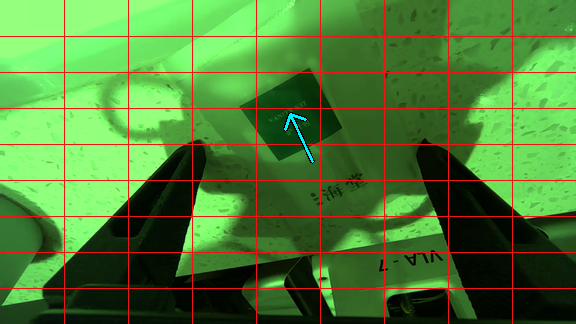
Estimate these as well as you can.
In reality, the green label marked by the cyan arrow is 3.1 cm wide.
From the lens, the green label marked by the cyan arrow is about 11.4 cm away.
